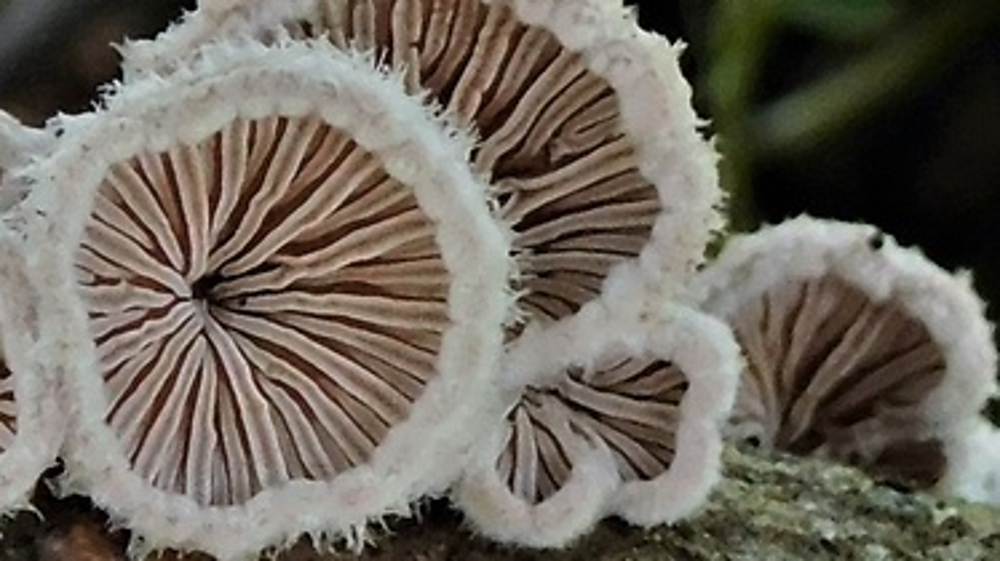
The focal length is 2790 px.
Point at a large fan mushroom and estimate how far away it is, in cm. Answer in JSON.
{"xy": [266, 300], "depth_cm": 7.3}
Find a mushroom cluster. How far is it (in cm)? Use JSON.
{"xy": [244, 321], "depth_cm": 7.3}
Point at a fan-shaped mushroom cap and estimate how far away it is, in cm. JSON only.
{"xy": [504, 84], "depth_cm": 7.3}
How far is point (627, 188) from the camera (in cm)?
7.4
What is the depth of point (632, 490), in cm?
7.7
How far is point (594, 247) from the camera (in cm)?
7.5
